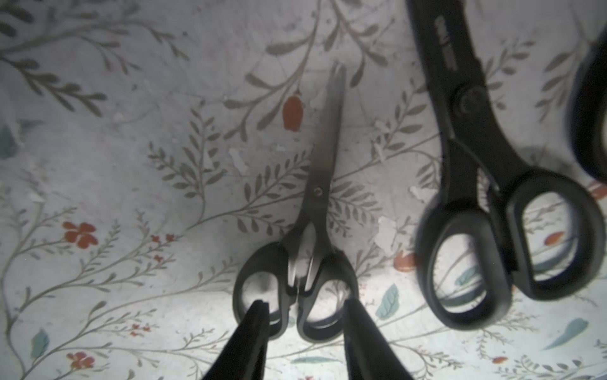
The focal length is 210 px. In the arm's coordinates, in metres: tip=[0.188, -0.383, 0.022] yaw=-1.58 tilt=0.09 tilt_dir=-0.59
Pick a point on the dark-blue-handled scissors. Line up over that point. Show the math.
Dark-blue-handled scissors: at (475, 144)
Going straight down, the gripper lands at: (303, 302)
Error right in the image ≈ 0.058 m
Error up in the image ≈ 0.069 m
Image right, in the arm's axes = (cos(yaw), sin(yaw)) = (cos(-1.58), sin(-1.58)) = (-0.009, -1.000)
Image up, in the arm's axes = (-sin(yaw), cos(yaw)) = (1.000, -0.009)
Move = error right × image right + error up × image up = 0.058 × (-0.009, -1.000) + 0.069 × (1.000, -0.009) = (0.068, -0.059) m
New position = tip + move = (0.188, -0.383) + (0.068, -0.059) = (0.256, -0.442) m
Distance to move = √(0.068² + (-0.059)²) = 0.090 m
Lined up before the move (within 0.02 m)? 0.090 ≥ 0.02, so no
